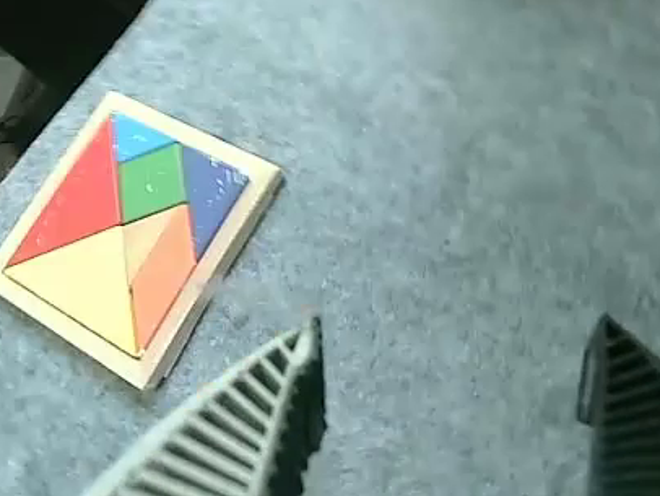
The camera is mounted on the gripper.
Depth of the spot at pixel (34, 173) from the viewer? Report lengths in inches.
Somewhere near 15.6in.
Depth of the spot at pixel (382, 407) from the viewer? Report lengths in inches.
Somewhere near 11.6in.
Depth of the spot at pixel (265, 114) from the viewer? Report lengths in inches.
Somewhere near 14.0in.
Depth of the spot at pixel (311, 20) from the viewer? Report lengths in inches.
Somewhere near 14.3in.
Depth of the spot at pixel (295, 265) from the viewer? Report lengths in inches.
Somewhere near 12.9in.
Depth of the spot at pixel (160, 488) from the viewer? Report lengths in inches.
Somewhere near 3.6in.
